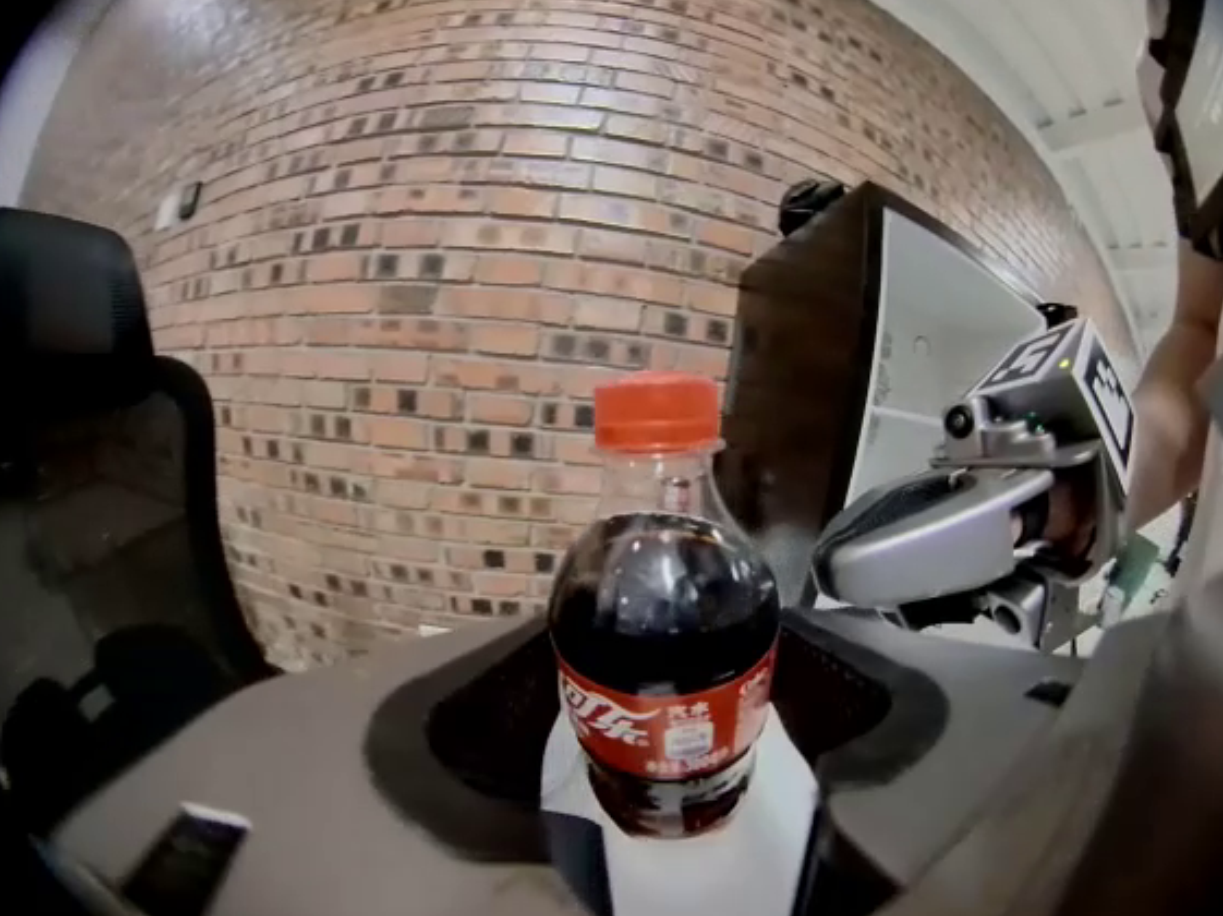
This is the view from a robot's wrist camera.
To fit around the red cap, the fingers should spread 20 mm.
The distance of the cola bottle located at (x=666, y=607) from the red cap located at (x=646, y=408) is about 50 mm.
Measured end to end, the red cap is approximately 33 mm.
